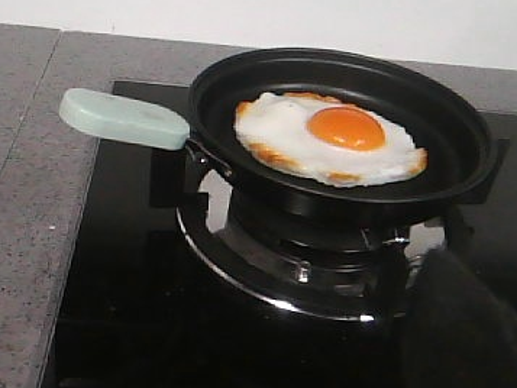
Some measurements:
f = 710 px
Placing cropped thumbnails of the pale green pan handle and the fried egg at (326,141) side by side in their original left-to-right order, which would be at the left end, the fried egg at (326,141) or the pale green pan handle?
the pale green pan handle
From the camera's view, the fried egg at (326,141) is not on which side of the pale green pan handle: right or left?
left
